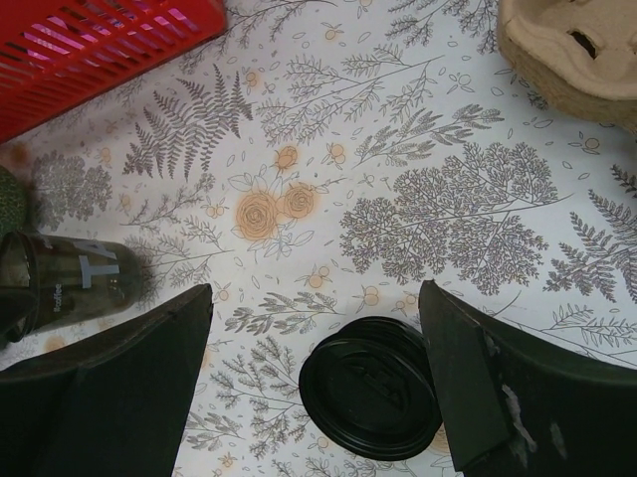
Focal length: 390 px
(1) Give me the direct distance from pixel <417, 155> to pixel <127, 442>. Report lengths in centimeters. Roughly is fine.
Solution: 26 centimeters
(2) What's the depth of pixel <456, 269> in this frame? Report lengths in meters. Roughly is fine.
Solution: 0.28 meters
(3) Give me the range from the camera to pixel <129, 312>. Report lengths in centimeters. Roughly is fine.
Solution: 39 centimeters
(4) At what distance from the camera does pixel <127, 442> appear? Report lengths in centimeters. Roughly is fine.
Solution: 8 centimeters
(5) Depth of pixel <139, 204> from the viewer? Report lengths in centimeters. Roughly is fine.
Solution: 39 centimeters
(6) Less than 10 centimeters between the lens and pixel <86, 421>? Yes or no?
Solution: yes
